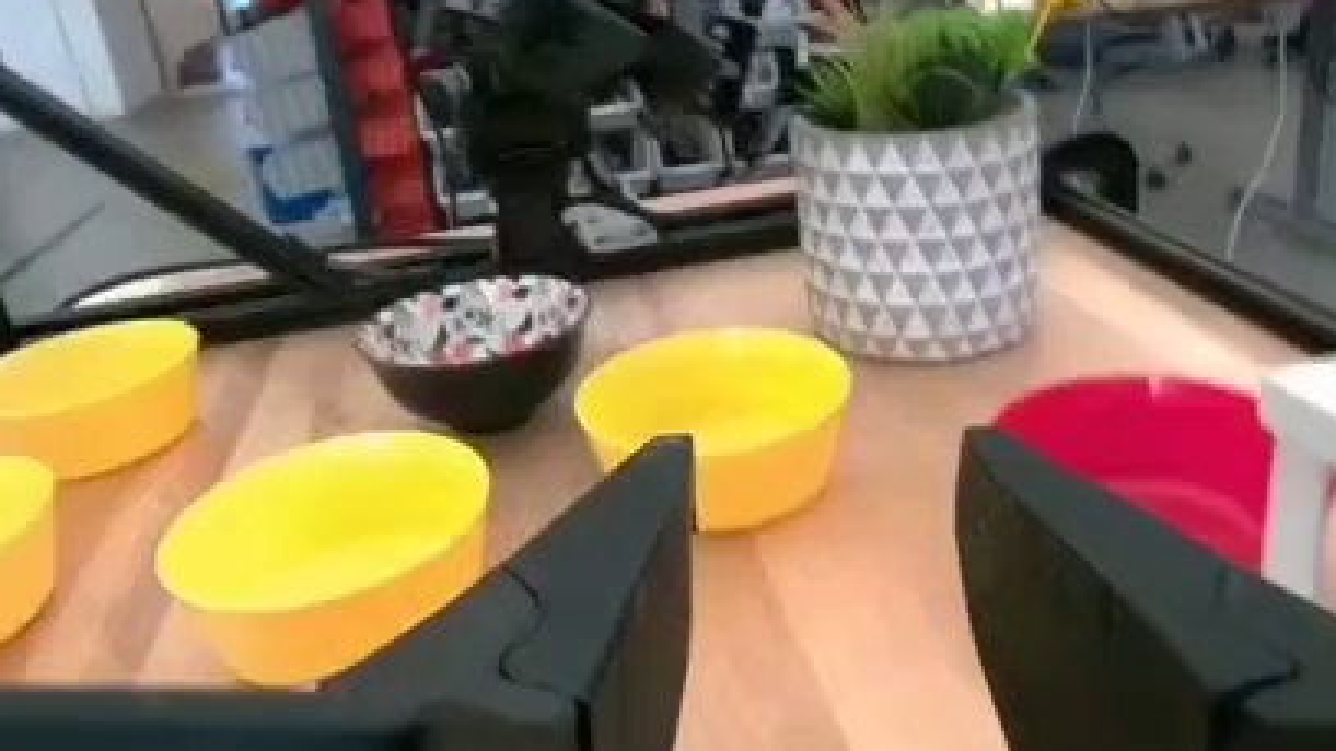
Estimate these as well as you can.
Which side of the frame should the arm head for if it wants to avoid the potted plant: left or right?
Left.
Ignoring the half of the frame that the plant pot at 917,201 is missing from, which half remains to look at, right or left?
Right.
